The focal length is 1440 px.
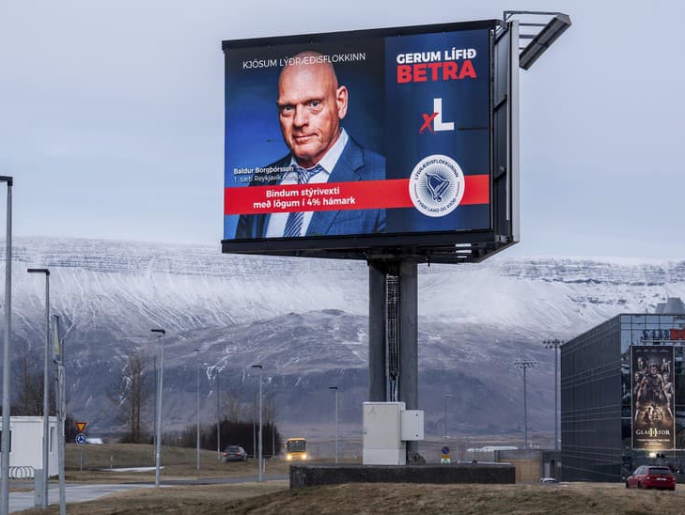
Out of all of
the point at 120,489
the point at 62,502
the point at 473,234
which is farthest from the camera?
the point at 120,489

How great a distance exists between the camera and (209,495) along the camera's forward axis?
62008 mm

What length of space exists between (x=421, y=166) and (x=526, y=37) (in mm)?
5677

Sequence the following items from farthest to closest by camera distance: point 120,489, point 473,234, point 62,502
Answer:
point 120,489, point 473,234, point 62,502

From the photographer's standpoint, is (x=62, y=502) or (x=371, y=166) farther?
(x=371, y=166)

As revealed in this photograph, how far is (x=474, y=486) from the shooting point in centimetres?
4280

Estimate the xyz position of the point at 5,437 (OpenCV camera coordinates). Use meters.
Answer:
(-8.67, 4.63, 37.59)

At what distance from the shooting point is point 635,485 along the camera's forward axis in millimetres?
72132

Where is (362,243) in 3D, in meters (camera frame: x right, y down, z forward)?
(0.62, -0.42, 44.74)

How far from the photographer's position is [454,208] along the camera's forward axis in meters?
43.9

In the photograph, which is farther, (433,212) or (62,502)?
(433,212)

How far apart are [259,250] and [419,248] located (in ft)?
17.3

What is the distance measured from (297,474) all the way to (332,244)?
817 centimetres

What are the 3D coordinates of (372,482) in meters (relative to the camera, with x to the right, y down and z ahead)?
(0.95, 7.11, 45.61)

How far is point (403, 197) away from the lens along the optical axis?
4440 centimetres

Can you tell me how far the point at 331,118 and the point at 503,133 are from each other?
5.49 metres

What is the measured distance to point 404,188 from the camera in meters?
44.4

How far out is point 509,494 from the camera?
40.9 metres

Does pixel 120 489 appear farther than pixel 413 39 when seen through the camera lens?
Yes

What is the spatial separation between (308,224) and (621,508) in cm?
1341

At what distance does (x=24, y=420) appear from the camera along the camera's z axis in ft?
261

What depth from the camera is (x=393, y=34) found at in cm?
4556

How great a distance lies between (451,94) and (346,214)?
4.96m
